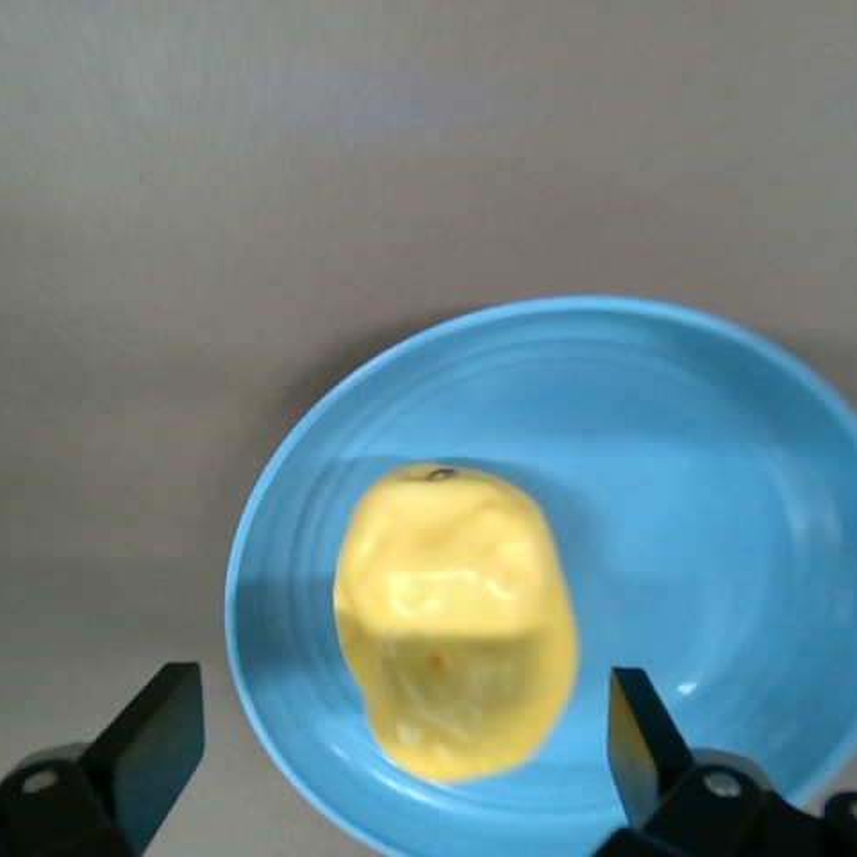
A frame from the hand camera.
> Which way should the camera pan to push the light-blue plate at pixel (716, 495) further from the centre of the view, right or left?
left
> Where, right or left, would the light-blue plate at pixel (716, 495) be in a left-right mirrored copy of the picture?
left
